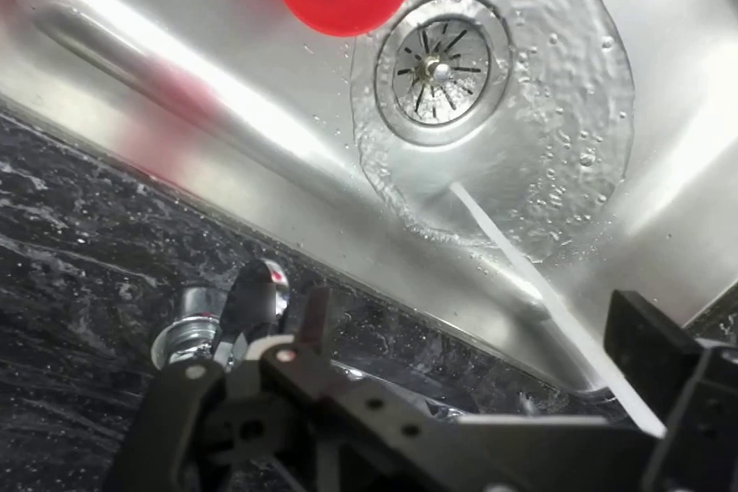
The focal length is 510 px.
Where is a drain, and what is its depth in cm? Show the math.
Position in the image: (443, 67)
Edge pixels: (376, 70), (507, 70)
Apparent span = 507 − 376 = 131 px
Real span ≈ 10.4 cm
Distance from the camera = focal length × real span / apparent span = 510 × 10.4 / 131 = 40.5 cm
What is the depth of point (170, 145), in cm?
27.4
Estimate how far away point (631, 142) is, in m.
0.467
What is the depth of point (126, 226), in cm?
23.2
